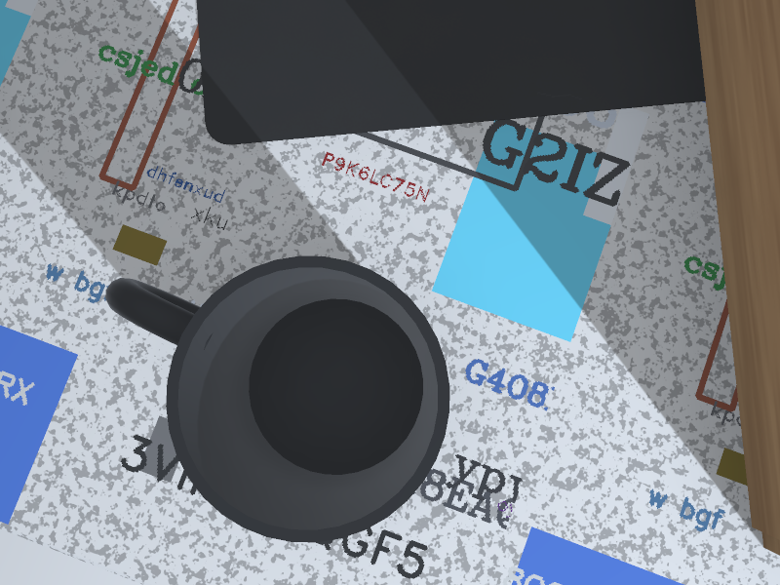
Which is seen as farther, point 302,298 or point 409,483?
point 302,298

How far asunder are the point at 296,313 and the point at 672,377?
0.144m

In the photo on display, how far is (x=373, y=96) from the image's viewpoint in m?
0.282

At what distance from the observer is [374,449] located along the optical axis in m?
0.265

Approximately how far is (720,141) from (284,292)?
0.576 feet

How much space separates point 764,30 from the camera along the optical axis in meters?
0.236

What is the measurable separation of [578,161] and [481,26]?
66 mm

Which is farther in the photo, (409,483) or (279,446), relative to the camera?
(279,446)

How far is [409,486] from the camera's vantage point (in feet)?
0.581

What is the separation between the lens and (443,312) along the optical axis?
0.900ft

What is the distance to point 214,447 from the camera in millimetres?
202

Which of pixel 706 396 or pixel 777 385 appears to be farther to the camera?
pixel 706 396

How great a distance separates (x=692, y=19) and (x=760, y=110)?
0.210ft

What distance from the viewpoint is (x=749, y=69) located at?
0.813 ft

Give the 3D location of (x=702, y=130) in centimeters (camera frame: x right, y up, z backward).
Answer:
(12.3, 6.4, -28.1)

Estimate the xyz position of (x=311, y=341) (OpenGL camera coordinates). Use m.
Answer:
(-0.030, -0.019, -0.269)

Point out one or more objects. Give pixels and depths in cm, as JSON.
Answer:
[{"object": "mug", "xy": [299, 394], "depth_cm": 26.7}]

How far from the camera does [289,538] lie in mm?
176
